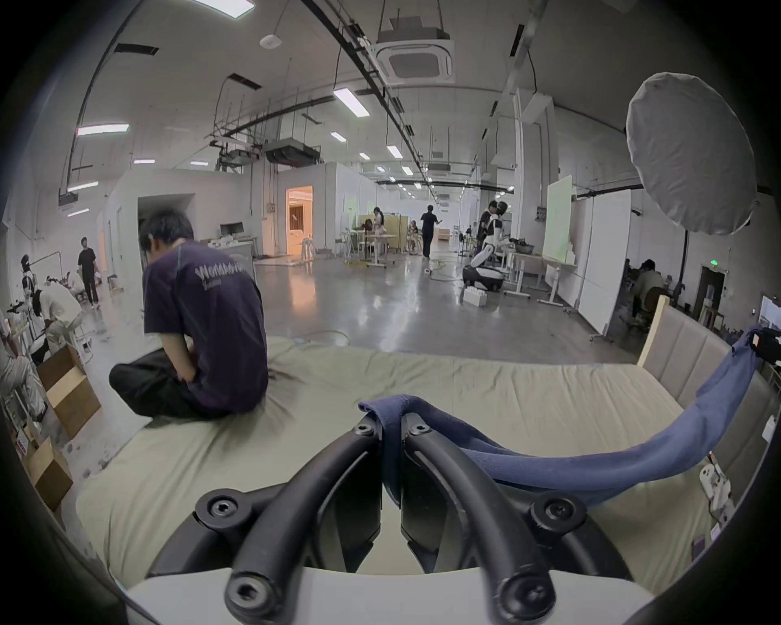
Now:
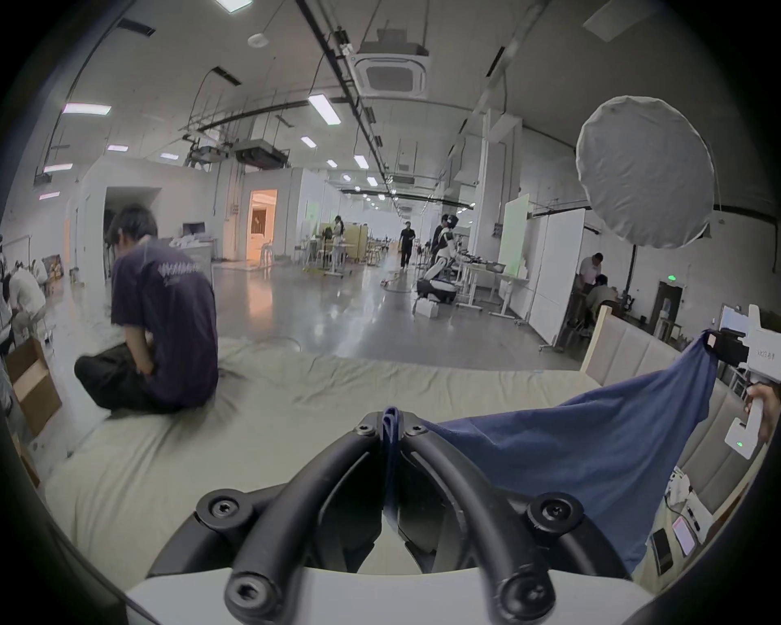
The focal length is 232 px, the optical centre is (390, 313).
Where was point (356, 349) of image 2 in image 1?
[402, 340]
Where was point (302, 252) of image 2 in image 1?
[343, 245]
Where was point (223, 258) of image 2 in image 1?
[264, 255]
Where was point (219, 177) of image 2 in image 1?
[252, 178]
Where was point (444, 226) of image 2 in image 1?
[493, 213]
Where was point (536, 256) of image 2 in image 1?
[583, 240]
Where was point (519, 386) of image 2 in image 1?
[582, 382]
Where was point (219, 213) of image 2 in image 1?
[256, 212]
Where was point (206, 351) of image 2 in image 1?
[255, 355]
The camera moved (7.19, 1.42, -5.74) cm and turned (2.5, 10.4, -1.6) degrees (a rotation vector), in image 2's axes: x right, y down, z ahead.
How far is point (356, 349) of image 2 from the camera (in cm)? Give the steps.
Match in image 1: (402, 340)
Lens distortion: small
With the camera's turn undone = (402, 340) rotated by (-2.5, -10.4, 1.6) degrees = (359, 350)
Shift in x = 359 - 356 = 3 px, too small to triangulate
Estimated depth ≈ 207.9 cm
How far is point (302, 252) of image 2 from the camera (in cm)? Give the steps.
Match in image 1: (343, 245)
Lens distortion: small
With the camera's turn undone = (343, 245) rotated by (-2.5, -10.4, 1.6) degrees = (300, 251)
Shift in x = 300 - 302 = -2 px, too small to triangulate
Estimated depth ≈ 637.0 cm
